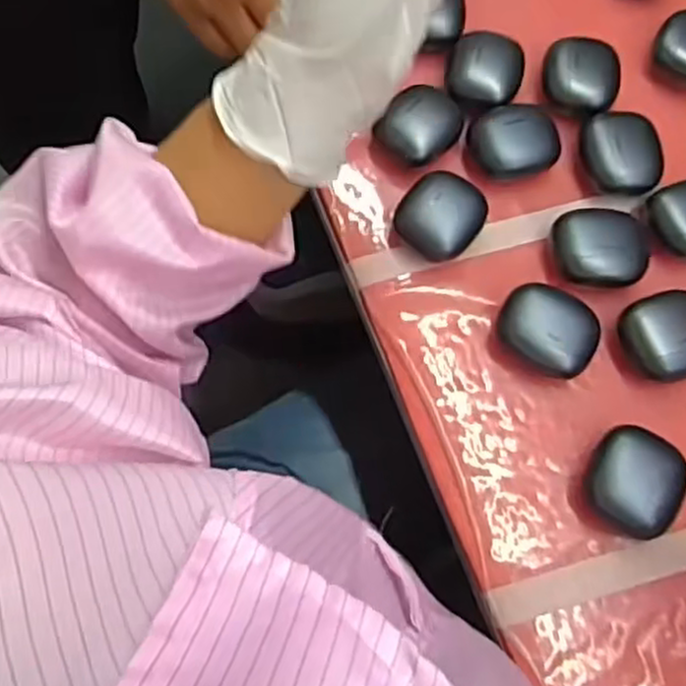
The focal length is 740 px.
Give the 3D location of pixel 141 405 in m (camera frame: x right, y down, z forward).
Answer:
(-0.072, 0.021, 0.263)

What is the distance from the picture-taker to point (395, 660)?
0.188 metres

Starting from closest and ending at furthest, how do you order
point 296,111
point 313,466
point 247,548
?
point 247,548
point 296,111
point 313,466

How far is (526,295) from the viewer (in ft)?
1.474

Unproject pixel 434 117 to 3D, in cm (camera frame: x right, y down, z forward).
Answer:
(5.9, -14.8, 47.1)

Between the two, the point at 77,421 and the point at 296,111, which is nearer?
the point at 77,421

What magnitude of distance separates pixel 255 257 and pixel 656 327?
0.863 feet

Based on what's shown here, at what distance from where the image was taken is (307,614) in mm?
188

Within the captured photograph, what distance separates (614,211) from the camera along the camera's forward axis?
47.0 cm

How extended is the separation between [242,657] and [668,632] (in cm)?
32.6

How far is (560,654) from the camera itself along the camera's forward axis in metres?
0.453

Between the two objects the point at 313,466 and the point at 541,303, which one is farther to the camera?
the point at 313,466

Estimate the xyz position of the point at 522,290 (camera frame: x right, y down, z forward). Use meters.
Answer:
(0.106, -0.034, 0.450)

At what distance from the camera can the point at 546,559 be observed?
430 millimetres

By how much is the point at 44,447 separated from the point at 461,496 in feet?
0.848

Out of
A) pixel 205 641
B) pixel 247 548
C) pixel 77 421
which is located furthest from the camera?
pixel 77 421

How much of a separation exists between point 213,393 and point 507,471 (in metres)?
0.722

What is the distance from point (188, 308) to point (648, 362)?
275mm

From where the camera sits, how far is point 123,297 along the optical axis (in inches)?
12.15

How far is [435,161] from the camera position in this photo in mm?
490

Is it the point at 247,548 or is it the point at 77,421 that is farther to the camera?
the point at 77,421

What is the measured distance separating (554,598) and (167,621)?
1.002 feet

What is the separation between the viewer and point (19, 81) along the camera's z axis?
90.9 centimetres
